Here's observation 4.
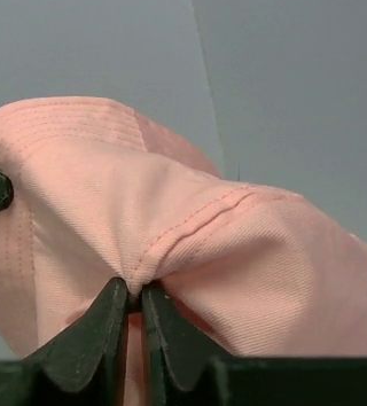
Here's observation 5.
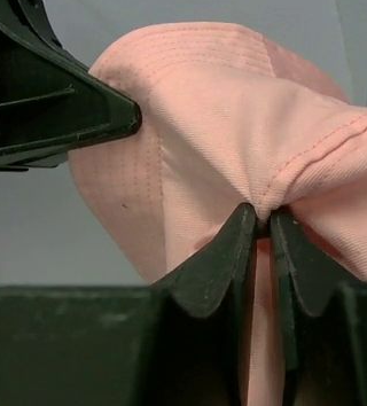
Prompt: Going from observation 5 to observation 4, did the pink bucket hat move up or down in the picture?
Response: down

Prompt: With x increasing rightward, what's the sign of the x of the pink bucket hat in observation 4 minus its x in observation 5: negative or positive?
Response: negative

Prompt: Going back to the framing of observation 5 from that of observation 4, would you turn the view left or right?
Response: left

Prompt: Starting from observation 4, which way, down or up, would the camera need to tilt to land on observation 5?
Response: down

